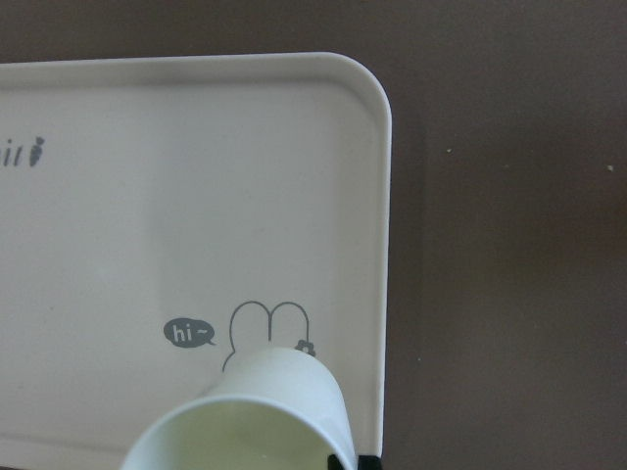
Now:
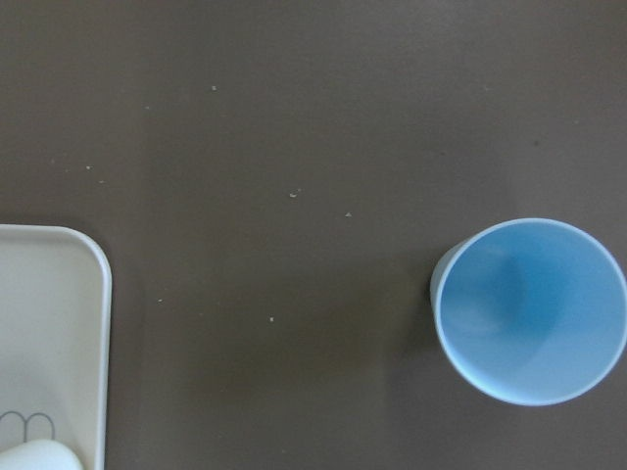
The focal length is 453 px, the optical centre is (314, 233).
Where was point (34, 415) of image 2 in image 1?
[282, 305]
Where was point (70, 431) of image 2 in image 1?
[329, 323]
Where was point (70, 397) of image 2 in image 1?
[328, 280]
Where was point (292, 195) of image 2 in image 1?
out of view
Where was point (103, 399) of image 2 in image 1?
[375, 280]
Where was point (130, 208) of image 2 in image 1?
[405, 32]
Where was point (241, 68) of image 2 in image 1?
out of view
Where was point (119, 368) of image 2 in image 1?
[392, 242]
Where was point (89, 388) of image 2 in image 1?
[355, 268]
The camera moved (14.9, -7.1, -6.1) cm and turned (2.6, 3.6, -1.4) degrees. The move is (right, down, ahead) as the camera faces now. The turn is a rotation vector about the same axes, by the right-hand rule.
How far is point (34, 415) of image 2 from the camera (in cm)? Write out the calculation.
Same point in image 1: (282, 305)
Lens distortion: small
Without the rotation = (282, 305) rotated by (-2.6, -3.6, 1.4) degrees = (251, 326)
Shift in x = 251 - 34 = 217 px
Pixels from centre = 251 - 314 = -63 px
Depth = (focal length * move right - pixels from centre * move ahead) / shift = (453 * 14.9 - (-63) * (-6.1)) / 217 = (6749.7 - 384.3) / 217 = 6365.4 / 217 = 29.3 cm
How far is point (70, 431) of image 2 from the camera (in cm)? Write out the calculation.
Same point in image 1: (329, 323)
Lens distortion: small
Without the rotation = (329, 323) rotated by (-2.6, -3.6, 1.4) degrees = (298, 345)
Shift in x = 298 - 70 = 228 px
Pixels from centre = 298 - 314 = -16 px
Depth = (focal length * move right - pixels from centre * move ahead) / shift = (453 * 14.9 - (-16) * (-6.1)) / 228 = (6749.7 - 97.6) / 228 = 6652.1 / 228 = 29.2 cm
